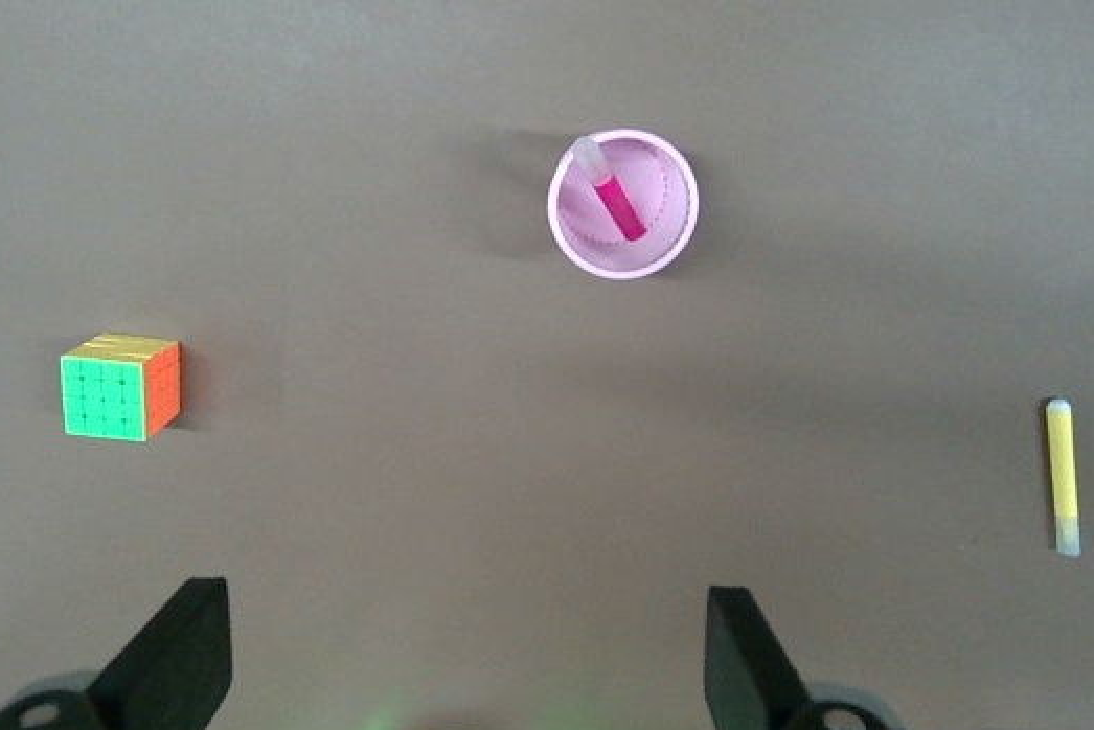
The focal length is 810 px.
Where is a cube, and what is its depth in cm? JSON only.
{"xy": [120, 379], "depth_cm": 56.6}
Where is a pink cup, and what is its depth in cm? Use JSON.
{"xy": [580, 214], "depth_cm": 57.9}
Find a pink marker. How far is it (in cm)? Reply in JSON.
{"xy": [588, 155], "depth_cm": 46.9}
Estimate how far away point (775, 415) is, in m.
0.62
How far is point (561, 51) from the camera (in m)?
0.56
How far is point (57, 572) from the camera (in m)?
0.68
